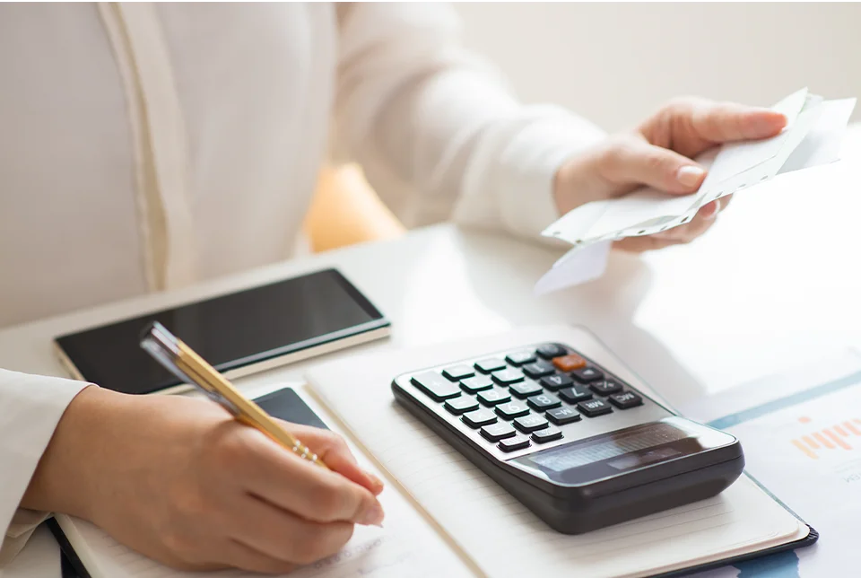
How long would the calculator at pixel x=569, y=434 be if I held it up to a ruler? 0.137 m.
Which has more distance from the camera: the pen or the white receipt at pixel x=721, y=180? The white receipt.
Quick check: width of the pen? 0.008 m.
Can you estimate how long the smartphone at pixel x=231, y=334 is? 0.150 m.
